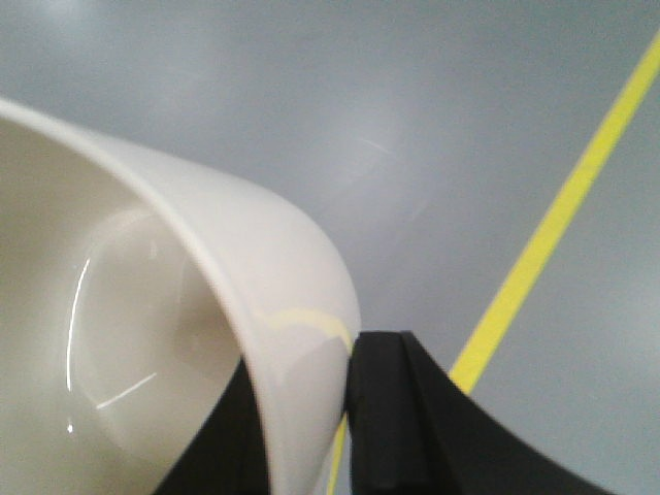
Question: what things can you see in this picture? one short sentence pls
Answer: there's a rounded off-white container, part of a black gripper, and a grey surface with a yellow line on it.

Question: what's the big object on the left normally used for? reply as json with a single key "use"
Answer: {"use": "holding food or drink"}

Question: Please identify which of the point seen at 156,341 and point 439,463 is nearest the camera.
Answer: Point 439,463

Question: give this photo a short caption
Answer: a close-up of a shiny off-white bowl or cup by a black gripper, above a grey surface with a yellow stripe.

